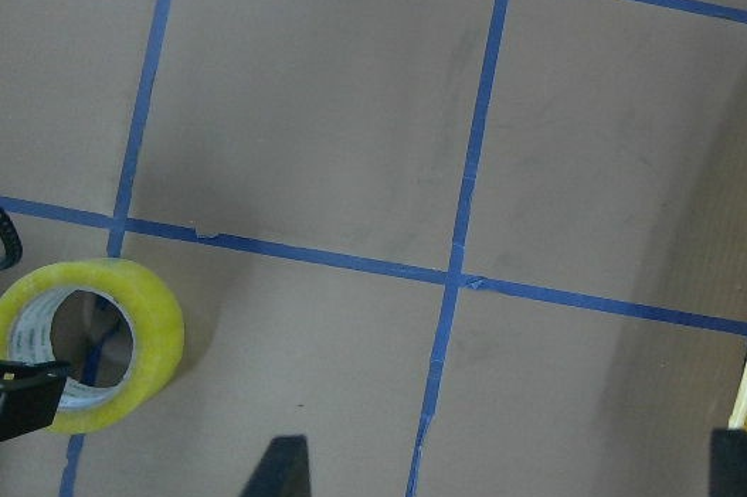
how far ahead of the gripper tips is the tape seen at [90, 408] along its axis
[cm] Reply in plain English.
The tape seen at [90, 408] lies ahead of the gripper tips, along the gripper axis, by 25.5 cm.
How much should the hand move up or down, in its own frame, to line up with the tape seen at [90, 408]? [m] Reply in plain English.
The gripper's vertical error to the tape seen at [90, 408], expressed in its own frame, is 0.097 m down.
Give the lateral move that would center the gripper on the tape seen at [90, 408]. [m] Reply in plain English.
In the left-right direction, the tape seen at [90, 408] is displaced from the claw by 0.252 m left.
